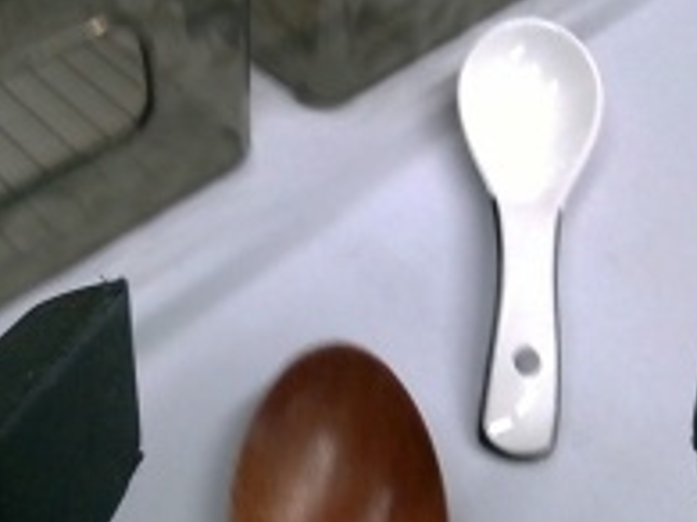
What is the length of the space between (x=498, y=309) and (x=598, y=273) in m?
0.04

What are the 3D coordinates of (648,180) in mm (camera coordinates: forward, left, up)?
(231, -90, 24)

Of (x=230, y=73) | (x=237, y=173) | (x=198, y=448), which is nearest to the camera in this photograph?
(x=198, y=448)

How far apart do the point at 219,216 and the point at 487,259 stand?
0.07 m

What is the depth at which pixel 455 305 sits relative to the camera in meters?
0.20

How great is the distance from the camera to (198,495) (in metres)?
0.16

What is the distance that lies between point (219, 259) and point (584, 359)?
9.4 cm

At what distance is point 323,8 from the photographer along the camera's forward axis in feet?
0.69

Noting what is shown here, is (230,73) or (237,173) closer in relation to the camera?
(230,73)

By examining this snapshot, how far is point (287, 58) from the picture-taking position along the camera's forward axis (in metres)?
0.23

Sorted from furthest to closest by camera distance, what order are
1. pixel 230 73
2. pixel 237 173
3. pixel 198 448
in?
pixel 237 173, pixel 230 73, pixel 198 448

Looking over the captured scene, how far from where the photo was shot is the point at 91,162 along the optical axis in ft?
0.57

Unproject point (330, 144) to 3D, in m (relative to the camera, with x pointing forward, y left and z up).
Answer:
(0.229, 0.005, 0.034)

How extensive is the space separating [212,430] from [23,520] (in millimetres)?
101

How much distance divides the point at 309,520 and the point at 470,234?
0.313 ft

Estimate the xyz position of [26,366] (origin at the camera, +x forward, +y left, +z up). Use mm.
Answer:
(74, 31, -10)

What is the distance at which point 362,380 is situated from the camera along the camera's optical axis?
0.16m

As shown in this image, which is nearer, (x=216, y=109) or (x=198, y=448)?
(x=198, y=448)

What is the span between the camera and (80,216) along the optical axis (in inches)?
7.14

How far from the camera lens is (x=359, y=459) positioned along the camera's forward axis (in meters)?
0.15

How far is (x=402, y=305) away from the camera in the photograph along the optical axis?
0.19 metres

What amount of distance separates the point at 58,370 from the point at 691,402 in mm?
156

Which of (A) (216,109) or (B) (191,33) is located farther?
(A) (216,109)
